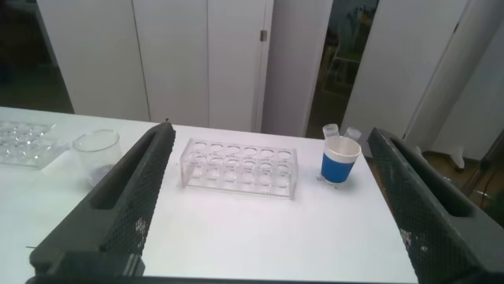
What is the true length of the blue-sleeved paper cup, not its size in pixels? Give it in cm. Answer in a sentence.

The real-world length of the blue-sleeved paper cup comes to approximately 10.2 centimeters.

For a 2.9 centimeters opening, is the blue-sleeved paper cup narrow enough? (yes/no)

No.

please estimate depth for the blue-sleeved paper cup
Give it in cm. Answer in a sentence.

The distance between the lens and the blue-sleeved paper cup is 56.0 centimeters.

